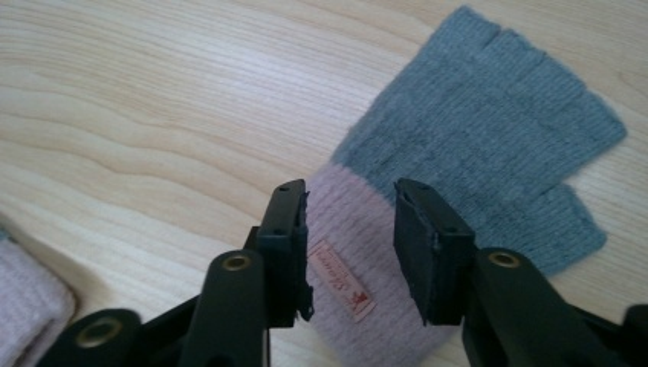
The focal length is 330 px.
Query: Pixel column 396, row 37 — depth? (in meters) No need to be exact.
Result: I'd estimate 0.16 m.
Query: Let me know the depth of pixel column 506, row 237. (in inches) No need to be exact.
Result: Close to 5 in.
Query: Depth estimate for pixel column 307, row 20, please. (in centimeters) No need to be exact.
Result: The camera is 17 cm from pixel column 307, row 20.
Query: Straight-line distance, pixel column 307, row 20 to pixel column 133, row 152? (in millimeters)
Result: I get 111 mm.
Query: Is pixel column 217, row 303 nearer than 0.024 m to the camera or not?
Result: no
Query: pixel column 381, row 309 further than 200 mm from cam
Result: no
